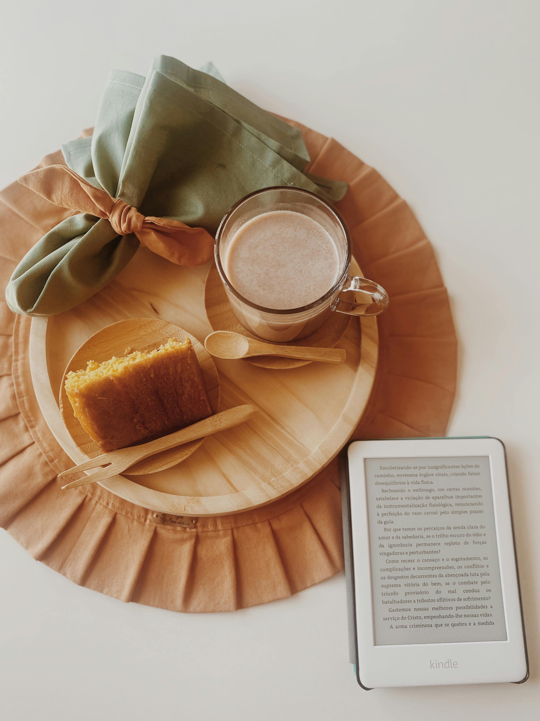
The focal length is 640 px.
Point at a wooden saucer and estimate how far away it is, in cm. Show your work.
Position in the image: (119, 347)
Edges: (60, 400), (199, 342)
Size in the image = √((199 - 60)² + (400 - 342)²) = 151 px
True size ≈ 10.2 cm
Distance from the camera = focal length · true size / size in the image = 640 · 10.2 / 151 = 43.2 cm
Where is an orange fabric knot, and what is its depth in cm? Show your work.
Position in the image: (122, 215)
Edges: (23, 175), (212, 256)
Size in the image = √((212 - 23)² + (256 - 175)²) = 206 px
True size ≈ 13.4 cm
Distance from the camera = focal length · true size / size in the image = 640 · 13.4 / 206 = 41.6 cm
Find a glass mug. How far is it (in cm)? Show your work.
Position in the image: (322, 306)
Edges: (242, 198), (331, 312)
Size in the image = √((331 - 242)² + (312 - 198)²) = 145 px
True size ≈ 9.2 cm
Distance from the camera = focal length · true size / size in the image = 640 · 9.2 / 145 = 40.6 cm
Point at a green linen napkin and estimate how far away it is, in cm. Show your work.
Position in the image: (158, 174)
Edges: (6, 292), (259, 107)
Size in the image = √((259 - 6)² + (292 - 107)²) = 313 px
True size ≈ 21.3 cm
Distance from the camera = focal length · true size / size in the image = 640 · 21.3 / 313 = 43.6 cm
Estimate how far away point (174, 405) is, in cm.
41.6
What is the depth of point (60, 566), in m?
0.437
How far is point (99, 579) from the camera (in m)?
0.435
